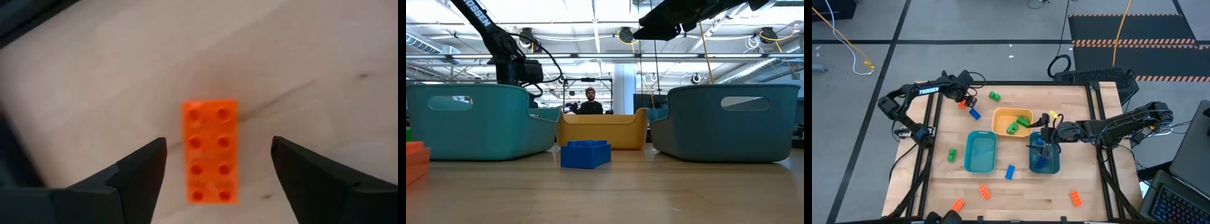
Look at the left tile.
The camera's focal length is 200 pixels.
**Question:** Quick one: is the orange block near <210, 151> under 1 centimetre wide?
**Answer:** no

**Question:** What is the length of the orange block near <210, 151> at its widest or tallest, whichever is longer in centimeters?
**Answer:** The object referred to as the orange block near <210, 151> is roughly 6.3 centimetres long.

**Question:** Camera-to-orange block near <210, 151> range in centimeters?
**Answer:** From the lens, the orange block near <210, 151> is about 12.0 centimetres away.

